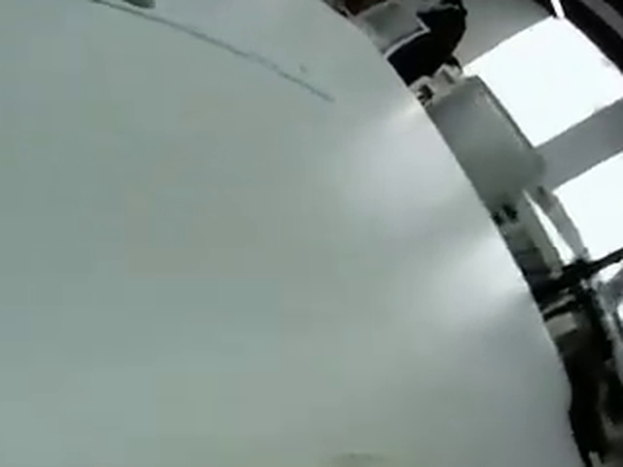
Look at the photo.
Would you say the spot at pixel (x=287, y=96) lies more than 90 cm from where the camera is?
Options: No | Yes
No

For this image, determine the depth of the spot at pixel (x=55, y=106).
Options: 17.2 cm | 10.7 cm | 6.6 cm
17.2 cm

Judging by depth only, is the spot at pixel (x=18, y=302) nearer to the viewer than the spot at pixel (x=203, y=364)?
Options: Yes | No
Yes

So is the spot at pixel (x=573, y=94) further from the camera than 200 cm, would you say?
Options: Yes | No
Yes

